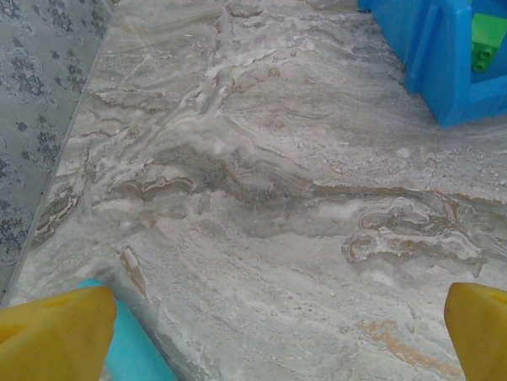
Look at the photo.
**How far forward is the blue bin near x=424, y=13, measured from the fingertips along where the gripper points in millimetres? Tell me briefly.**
216 mm more.

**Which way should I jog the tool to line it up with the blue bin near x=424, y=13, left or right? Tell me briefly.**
From what I can see, right.

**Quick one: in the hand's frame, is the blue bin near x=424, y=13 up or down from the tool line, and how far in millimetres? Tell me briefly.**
Target offset 78 mm up.

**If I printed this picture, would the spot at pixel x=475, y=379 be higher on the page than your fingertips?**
No.

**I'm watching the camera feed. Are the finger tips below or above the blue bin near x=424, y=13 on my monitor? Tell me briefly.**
In the camera image, the finger tips are below the blue bin near x=424, y=13.

